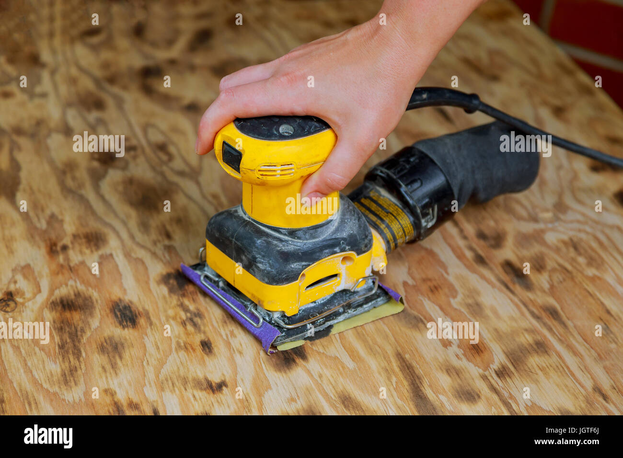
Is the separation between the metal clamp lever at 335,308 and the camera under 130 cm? yep
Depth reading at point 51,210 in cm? 75.8 cm
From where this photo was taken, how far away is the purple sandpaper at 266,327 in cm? 65.5 cm
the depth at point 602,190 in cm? 82.3 cm
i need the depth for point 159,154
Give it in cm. 83.2 cm
